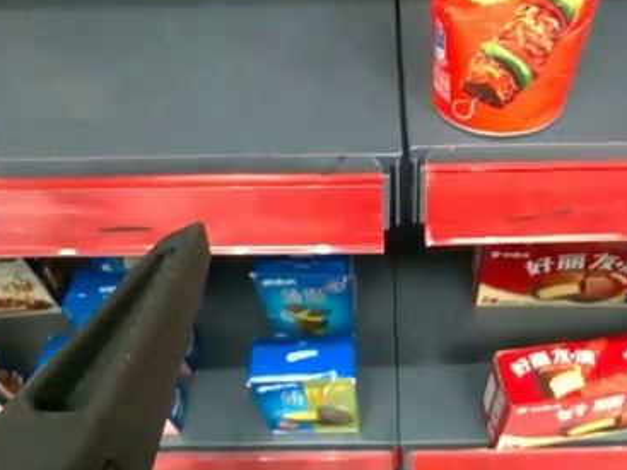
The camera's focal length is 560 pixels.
Of the two, the spot at pixel <5, 438> and the spot at pixel <347, 180>, the one nearest the camera is the spot at pixel <5, 438>.
The distance of the spot at pixel <347, 180> from the spot at pixel <334, 137> is about 2.5 cm.
The z-distance from the camera to the spot at pixel <334, 137> is 27.8 cm.
The picture puts the spot at pixel <465, 235> at a depth of 27.1 cm.
Looking through the camera, the spot at pixel <446, 233> is about 27.2 cm away.
